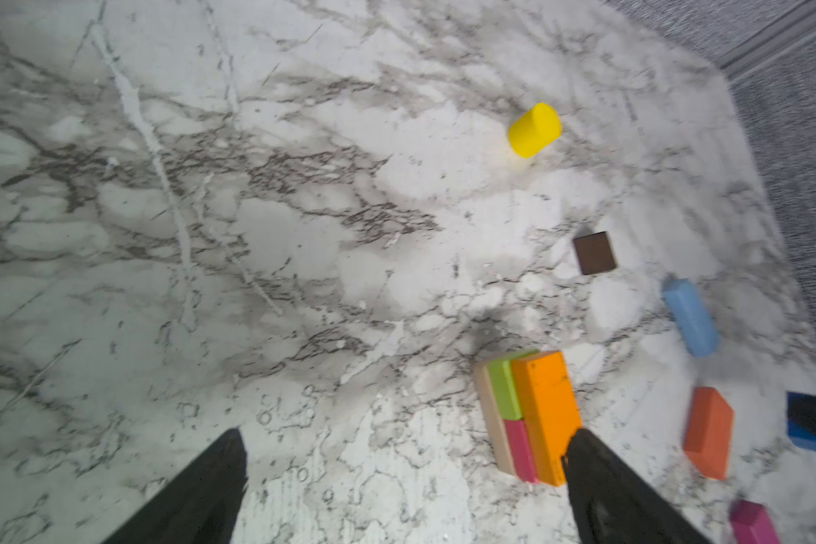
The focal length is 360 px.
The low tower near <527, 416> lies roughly 0.12 m from the fingertips.
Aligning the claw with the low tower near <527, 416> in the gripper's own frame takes 0.07 m right and 0.07 m down.
